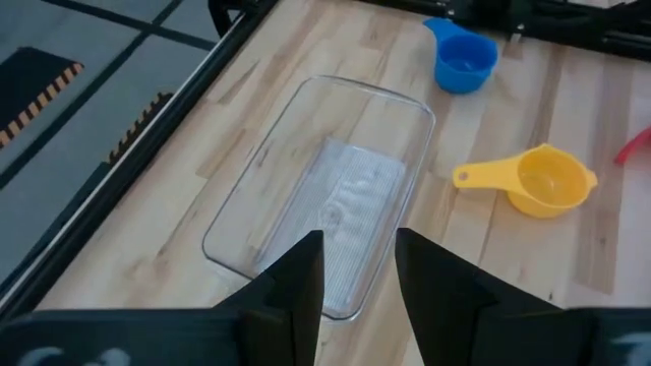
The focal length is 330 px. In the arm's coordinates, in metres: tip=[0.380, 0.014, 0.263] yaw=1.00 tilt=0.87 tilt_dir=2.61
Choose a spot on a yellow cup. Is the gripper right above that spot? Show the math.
Yellow cup: at (545, 179)
Where the gripper would land: (352, 332)
Error right in the image ≈ 0.236 m
Error up in the image ≈ 0.165 m
Image right, in the arm's axes = (cos(yaw), sin(yaw)) = (cos(1.00), sin(1.00)) = (0.540, 0.841)
Image up, in the arm's axes = (-sin(yaw), cos(yaw)) = (-0.841, 0.540)
Move = error right * image right + error up * image up = 0.236 * (0.540, 0.841) + 0.165 * (-0.841, 0.540) = (-0.011, 0.288) m
Goal = tip + move = (0.380, 0.014) + (-0.011, 0.288) = (0.369, 0.302) m
Length of the move = sqrt((-0.011)^2 + 0.288^2) = 0.288 m
Lined up (within 0.02 m)? 0.288 >= 0.02, so no
